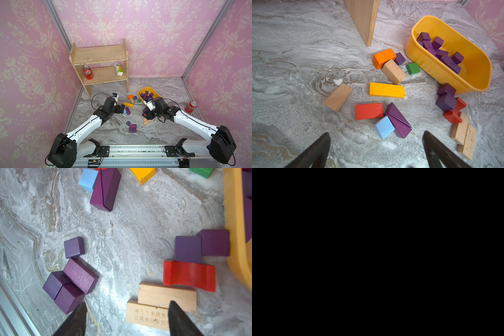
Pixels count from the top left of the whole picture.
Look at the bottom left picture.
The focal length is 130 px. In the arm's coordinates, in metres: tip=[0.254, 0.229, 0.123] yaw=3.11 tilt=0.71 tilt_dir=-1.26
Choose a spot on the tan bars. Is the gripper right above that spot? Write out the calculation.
Tan bars: pixel (167, 296)
Going straight down, the gripper lands at: (145, 286)
Offset right in the image ≈ 0.030 m
Offset up in the image ≈ -0.010 m
Image right, in the arm's axes = (cos(yaw), sin(yaw)) = (cos(3.11), sin(3.11)) = (-1.000, 0.032)
Image up, in the arm's axes = (-sin(yaw), cos(yaw)) = (-0.032, -1.000)
Move = offset right × image right + offset up × image up = 0.030 × (-1.000, 0.032) + (-0.010) × (-0.032, -1.000) = (-0.030, 0.011) m
New position = tip + move = (0.254, 0.229) + (-0.030, 0.011) = (0.224, 0.240) m
Distance to move = √((-0.030)² + 0.011²) = 0.032 m
Lined up (within 0.02 m)? 0.032 ≥ 0.02, so no
